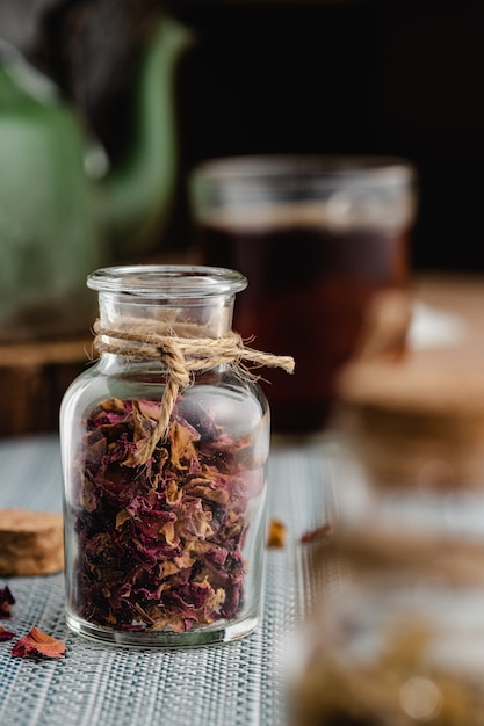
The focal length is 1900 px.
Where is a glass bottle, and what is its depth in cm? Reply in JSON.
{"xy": [172, 478], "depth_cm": 50.2}
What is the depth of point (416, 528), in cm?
43.6
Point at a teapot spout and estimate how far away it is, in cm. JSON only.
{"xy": [147, 152], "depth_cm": 83.7}
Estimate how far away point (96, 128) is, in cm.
101.2
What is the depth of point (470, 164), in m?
1.100
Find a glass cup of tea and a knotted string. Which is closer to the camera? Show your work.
Glass cup of tea: pixel (305, 260), depth: about 70.9 cm
Knotted string: pixel (180, 362), depth: about 50.7 cm
Compare the depths: 50.7 < 70.9
Closer to the camera: knotted string
